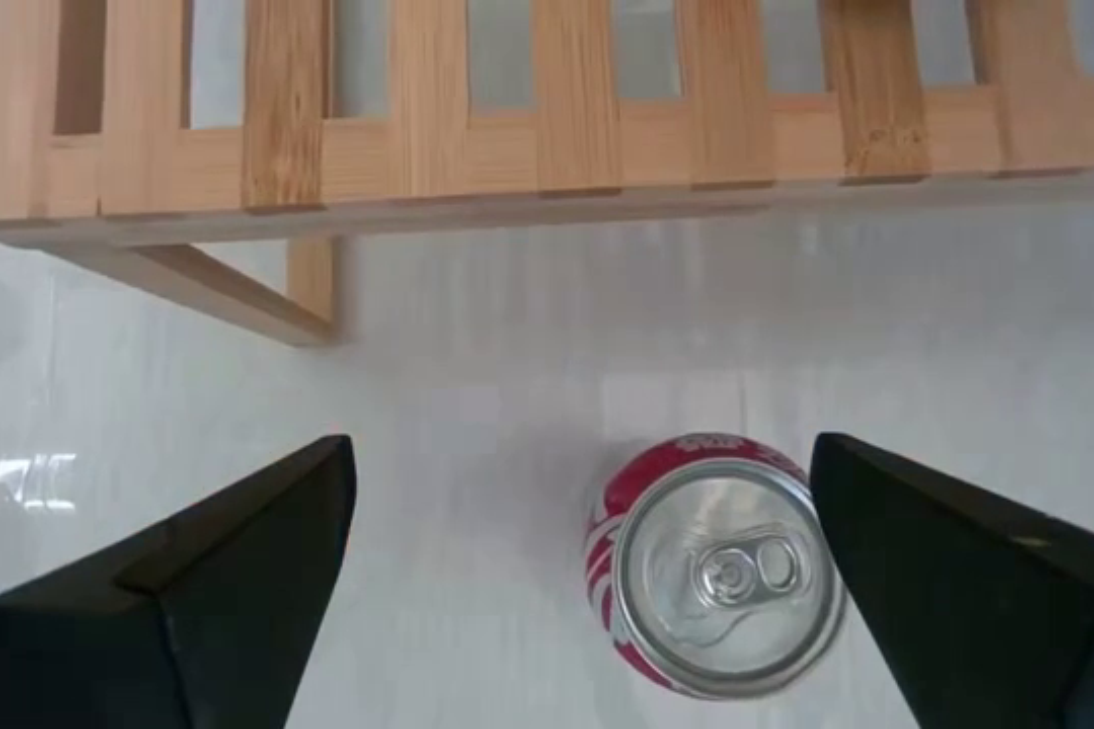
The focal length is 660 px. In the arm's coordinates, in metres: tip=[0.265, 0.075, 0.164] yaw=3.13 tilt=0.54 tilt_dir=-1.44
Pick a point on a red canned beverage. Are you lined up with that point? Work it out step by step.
Red canned beverage: pixel (716, 588)
Where the gripper would land: (588, 477)
Offset right in the image ≈ 0.029 m
Offset up in the image ≈ -0.026 m
Image right, in the arm's axes = (cos(yaw), sin(yaw)) = (cos(3.13), sin(3.13)) = (-1.000, 0.012)
Image up, in the arm's axes = (-sin(yaw), cos(yaw)) = (-0.012, -1.000)
Move = offset right × image right + offset up × image up = 0.029 × (-1.000, 0.012) + (-0.026) × (-0.012, -1.000) = (-0.029, 0.026) m
Target = tip + move = (0.265, 0.075) + (-0.029, 0.026) = (0.236, 0.101) m
Length of the move = √((-0.029)² + 0.026²) = 0.039 m
Lined up (within 0.02 m)? 0.039 ≥ 0.02, so no
